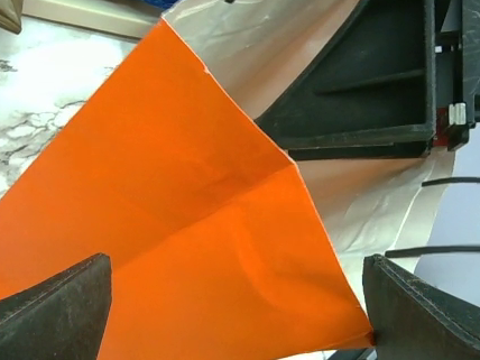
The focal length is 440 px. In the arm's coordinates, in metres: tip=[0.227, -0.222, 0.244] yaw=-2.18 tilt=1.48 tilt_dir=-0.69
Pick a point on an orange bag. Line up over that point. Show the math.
Orange bag: at (160, 180)
Going straight down, the gripper lands at: (236, 265)
Gap right in the image ≈ -0.033 m
Gap up in the image ≈ 0.019 m
Image right, in the arm's axes = (cos(yaw), sin(yaw)) = (cos(-2.18), sin(-2.18)) = (-0.572, -0.820)
Image up, in the arm's axes = (-sin(yaw), cos(yaw)) = (0.820, -0.572)
Move = gap right × image right + gap up × image up = -0.033 × (-0.572, -0.820) + 0.019 × (0.820, -0.572) = (0.034, 0.016) m
Goal = tip + move = (0.227, -0.222) + (0.034, 0.016) = (0.261, -0.206) m
Distance to move = √(0.034² + 0.016²) = 0.038 m
Lined up before the move (within 0.02 m)? 0.038 ≥ 0.02, so no
